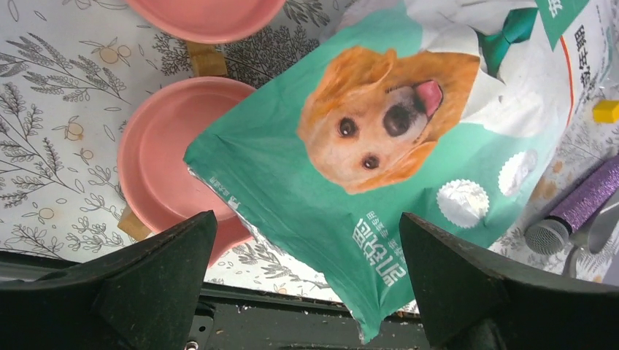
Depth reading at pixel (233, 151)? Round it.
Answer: Approx. 20 cm
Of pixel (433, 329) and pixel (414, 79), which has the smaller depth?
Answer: Pixel (433, 329)
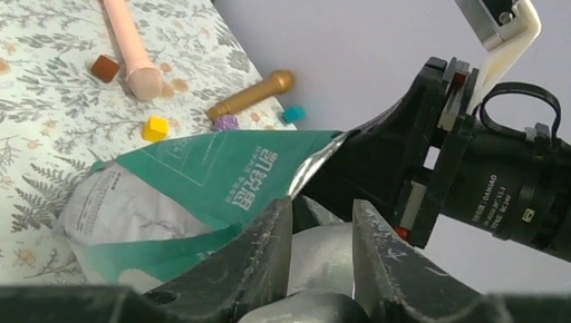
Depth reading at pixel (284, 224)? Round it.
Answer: Approx. 13 cm
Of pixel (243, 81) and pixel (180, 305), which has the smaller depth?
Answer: Pixel (180, 305)
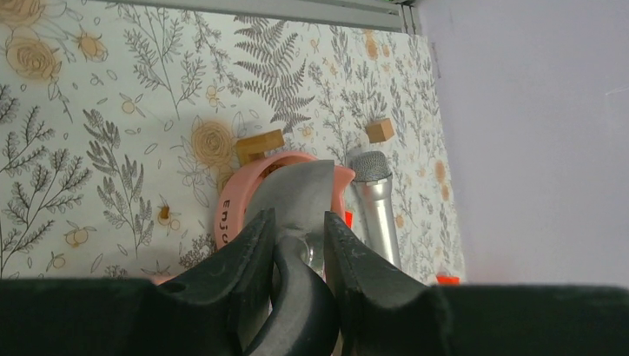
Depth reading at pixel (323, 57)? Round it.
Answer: Approx. 45 cm
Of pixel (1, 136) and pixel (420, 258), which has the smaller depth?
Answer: Pixel (1, 136)
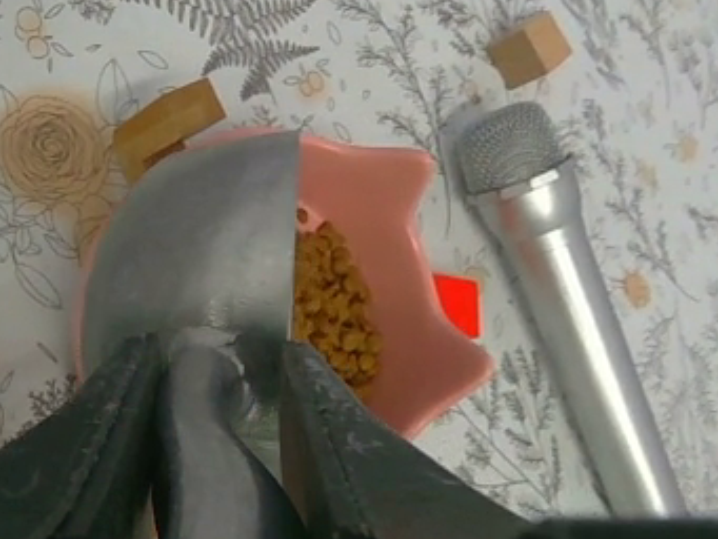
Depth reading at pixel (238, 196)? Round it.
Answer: Approx. 15 cm
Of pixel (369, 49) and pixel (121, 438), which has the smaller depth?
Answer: Pixel (121, 438)
